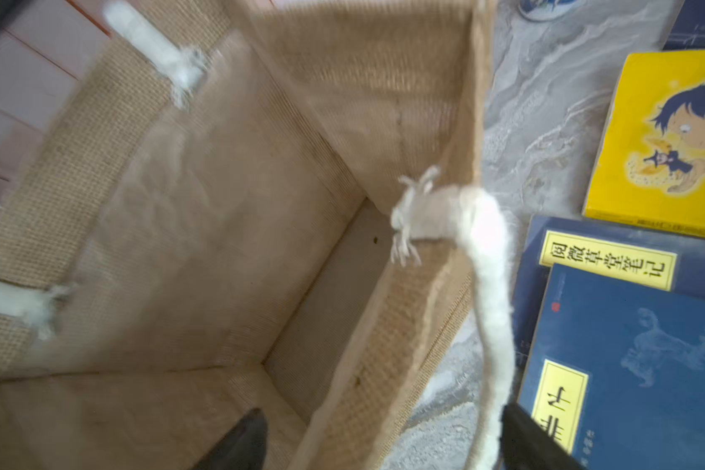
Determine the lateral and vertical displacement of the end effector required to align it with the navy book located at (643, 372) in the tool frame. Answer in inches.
7.4 in right / 2.9 in down
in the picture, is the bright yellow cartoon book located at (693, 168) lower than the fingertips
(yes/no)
no
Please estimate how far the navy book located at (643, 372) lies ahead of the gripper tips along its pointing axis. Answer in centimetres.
8.3 cm
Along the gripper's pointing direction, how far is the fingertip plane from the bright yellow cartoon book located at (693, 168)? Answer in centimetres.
16.4 cm
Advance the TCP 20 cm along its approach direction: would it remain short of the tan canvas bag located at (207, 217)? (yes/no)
no
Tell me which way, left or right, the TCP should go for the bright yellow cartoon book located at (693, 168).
right
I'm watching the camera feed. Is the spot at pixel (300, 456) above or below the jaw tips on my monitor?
below
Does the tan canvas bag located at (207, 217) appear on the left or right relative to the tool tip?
left
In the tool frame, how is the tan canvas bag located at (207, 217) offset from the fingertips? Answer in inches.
4.9 in left / 0.9 in up / 5.0 in forward
